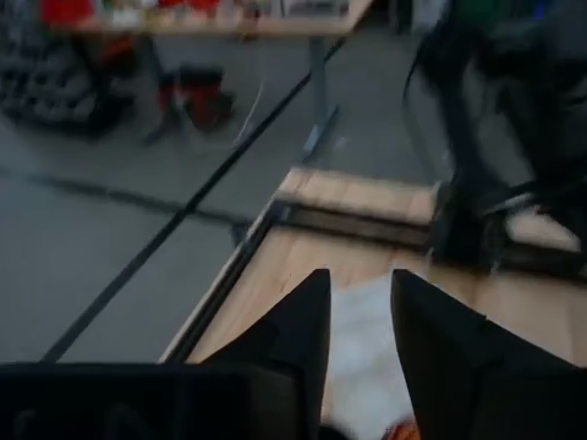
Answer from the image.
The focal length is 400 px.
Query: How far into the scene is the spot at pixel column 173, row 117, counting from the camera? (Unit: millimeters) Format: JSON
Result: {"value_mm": 3106}
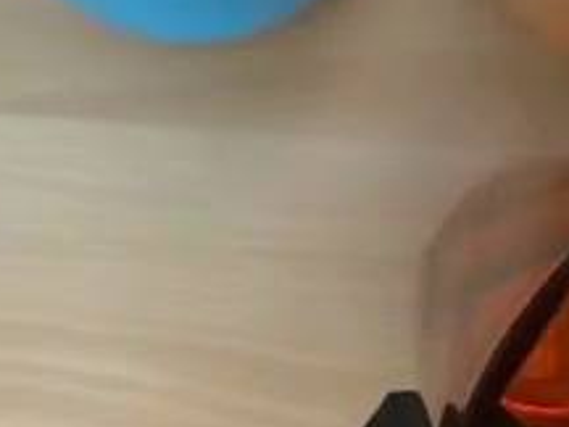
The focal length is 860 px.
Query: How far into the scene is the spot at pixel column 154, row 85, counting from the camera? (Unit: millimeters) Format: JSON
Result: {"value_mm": 209}
